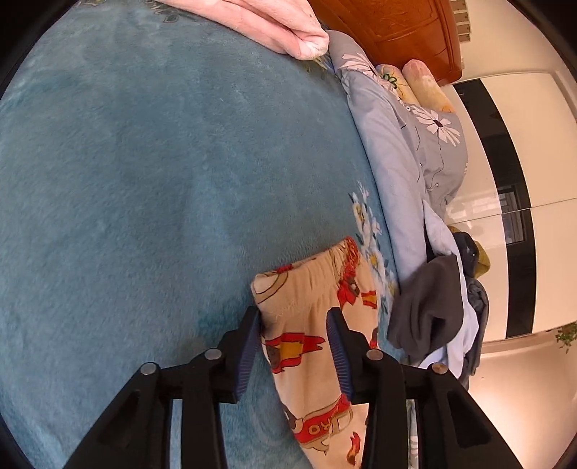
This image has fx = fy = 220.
### I want to know how far the spot at (265,296) is from the spot at (394,139).
A) 355 mm B) 614 mm
A)

### What's the depth to the spot at (273,199)?
A) 334 mm B) 158 mm C) 707 mm
B)

### In terms of distance to the camera, which is greater: the spot at (265,296) or the spot at (385,222)?
A) the spot at (385,222) B) the spot at (265,296)
A)

### what's the real distance the spot at (385,222) to the spot at (469,315)
A) 239 mm B) 152 mm
A)

### If you stretched a string from the spot at (273,199) straight to the spot at (430,191), how long would it be?
A) 838 mm B) 403 mm
A)

